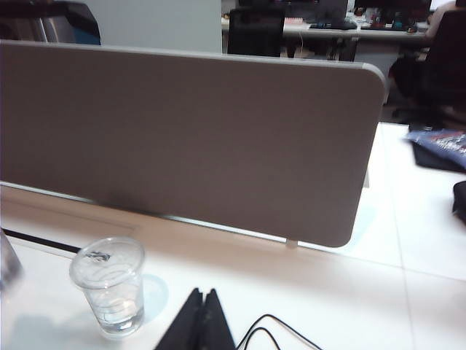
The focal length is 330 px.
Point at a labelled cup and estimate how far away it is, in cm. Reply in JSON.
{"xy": [111, 285], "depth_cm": 42.1}
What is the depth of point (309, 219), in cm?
59.6
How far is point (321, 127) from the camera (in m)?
0.502
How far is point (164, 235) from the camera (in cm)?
67.4
